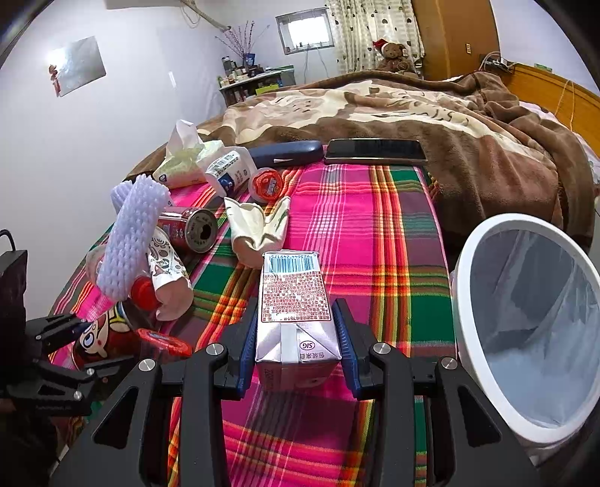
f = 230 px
> which one closer to camera, the surface at <133, 130> or the surface at <147, 230>?
surface at <147, 230>
> Is the surface at <211, 266> more remote from the camera than the surface at <271, 69>?
no
> Estimate depth: the surface at <460, 172>. Report lengths in millimeters. Roughly is fine. Just the number.
408
> Estimate the camera's range to the surface at <253, 153>. Report lengths in millimeters. Roughly is fine. Just the number.
365
> Determine whether the surface at <329, 76> is positioned at a distance of less than 3300mm from the camera.
yes
> need distance the surface at <329, 76> to the surface at <211, 266>
Report lengths in millimeters. Roughly is fine. Just the number.
2622
> What's the length of the vector from the surface at <460, 172> to the surface at <147, 230>? Report lengths in millimeters. Roughly is fine. Just the number.
583
